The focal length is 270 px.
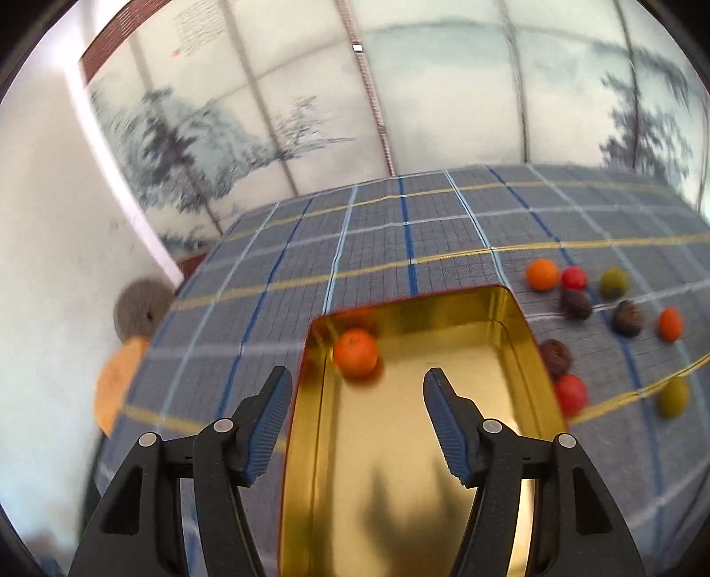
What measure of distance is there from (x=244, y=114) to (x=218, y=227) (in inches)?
24.79

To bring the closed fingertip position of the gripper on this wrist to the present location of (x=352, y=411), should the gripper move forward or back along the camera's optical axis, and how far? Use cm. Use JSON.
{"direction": "forward", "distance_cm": 8.6}

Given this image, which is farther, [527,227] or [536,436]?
[527,227]

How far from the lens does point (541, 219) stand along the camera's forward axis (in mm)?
333

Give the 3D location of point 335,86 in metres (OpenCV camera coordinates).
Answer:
(-0.068, -0.705, 0.696)

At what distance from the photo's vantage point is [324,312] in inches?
12.36

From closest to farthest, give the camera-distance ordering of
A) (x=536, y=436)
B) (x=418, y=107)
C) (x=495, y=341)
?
(x=536, y=436)
(x=495, y=341)
(x=418, y=107)

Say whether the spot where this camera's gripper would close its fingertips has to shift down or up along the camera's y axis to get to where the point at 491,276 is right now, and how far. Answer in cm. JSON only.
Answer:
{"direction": "up", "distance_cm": 6.2}

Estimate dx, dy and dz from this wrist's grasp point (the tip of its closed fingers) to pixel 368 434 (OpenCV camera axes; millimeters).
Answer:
(10, 72, 68)

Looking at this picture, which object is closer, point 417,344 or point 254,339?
point 417,344

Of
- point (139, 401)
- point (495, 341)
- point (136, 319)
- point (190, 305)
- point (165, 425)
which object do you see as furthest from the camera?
point (136, 319)

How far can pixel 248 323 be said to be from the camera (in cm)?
33.7

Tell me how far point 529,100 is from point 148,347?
1.203m

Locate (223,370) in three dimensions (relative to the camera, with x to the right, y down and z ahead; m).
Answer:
(-0.156, 0.084, 0.289)

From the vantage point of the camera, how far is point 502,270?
0.929ft

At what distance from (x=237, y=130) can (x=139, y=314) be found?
110.7 cm

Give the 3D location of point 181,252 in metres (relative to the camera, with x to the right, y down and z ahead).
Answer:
(-1.088, -0.296, 1.433)

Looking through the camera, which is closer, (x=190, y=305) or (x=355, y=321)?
(x=355, y=321)

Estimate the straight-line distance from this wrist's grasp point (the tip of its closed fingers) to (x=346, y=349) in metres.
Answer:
0.095

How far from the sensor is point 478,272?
291 millimetres

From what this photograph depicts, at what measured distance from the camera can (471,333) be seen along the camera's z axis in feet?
0.774

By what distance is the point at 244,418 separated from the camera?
0.234 ft

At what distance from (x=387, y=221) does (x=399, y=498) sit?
0.380 meters

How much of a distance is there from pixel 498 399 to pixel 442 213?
1.013ft

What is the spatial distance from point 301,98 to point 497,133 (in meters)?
0.697

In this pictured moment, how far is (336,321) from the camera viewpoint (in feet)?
0.781

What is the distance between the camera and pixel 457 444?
0.230 feet
